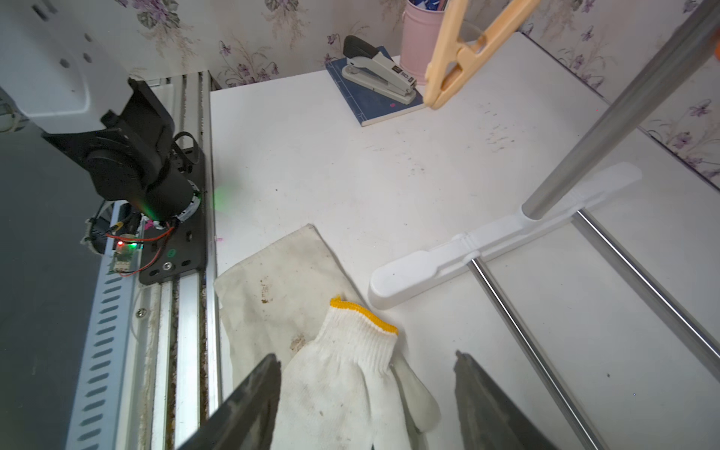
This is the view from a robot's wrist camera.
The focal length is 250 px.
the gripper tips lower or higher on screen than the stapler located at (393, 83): Lower
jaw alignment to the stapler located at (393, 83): Right 5.0 centimeters, then up 9.5 centimeters
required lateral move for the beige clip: Right
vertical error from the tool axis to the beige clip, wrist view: Up 10.5 centimeters
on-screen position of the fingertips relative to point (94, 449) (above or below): Above
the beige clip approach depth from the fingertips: 10.0 centimeters
